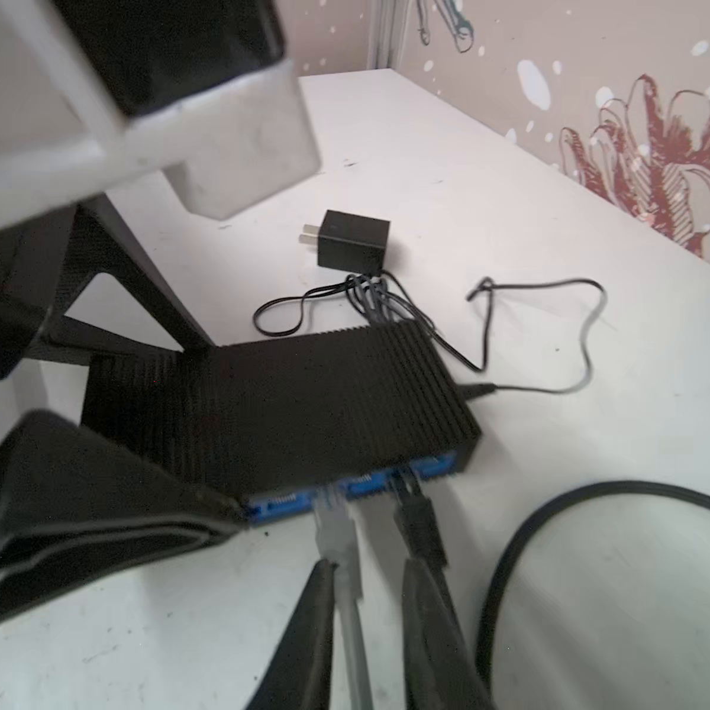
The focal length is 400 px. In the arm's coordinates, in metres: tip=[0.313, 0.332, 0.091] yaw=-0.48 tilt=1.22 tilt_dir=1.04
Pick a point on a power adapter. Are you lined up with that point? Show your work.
Power adapter: at (351, 239)
Where the gripper would land, going straight down: (342, 626)
Gap right in the image ≈ -0.001 m
Gap up in the image ≈ 0.212 m
Image right, in the arm's axes = (cos(yaw), sin(yaw)) = (cos(-0.48), sin(-0.48)) = (0.887, -0.462)
Image up, in the arm's axes = (-sin(yaw), cos(yaw)) = (0.462, 0.887)
Move = gap right × image right + gap up × image up = -0.001 × (0.887, -0.462) + 0.212 × (0.462, 0.887) = (0.097, 0.189) m
Target = tip + move = (0.313, 0.332) + (0.097, 0.189) = (0.410, 0.521) m
Distance to move = √(0.097² + 0.189²) = 0.212 m
Lined up (within 0.02 m)? 0.212 ≥ 0.02, so no
